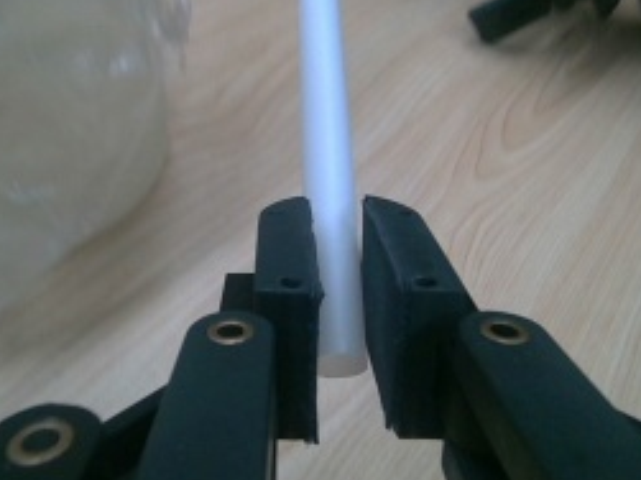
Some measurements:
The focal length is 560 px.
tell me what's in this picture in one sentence a black gripper has its jaws around a smooth white rod above a light wood-grain surface, with a cloudy see-through object on the left and part of something black at the top right.
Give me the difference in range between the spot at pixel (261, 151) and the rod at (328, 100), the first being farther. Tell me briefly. About 117 mm further away.
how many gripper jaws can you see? there are two gripper jaws.
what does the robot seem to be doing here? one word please grasping
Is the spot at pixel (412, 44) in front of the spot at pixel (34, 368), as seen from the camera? no
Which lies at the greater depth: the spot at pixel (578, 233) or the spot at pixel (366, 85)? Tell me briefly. My answer is the spot at pixel (366, 85).
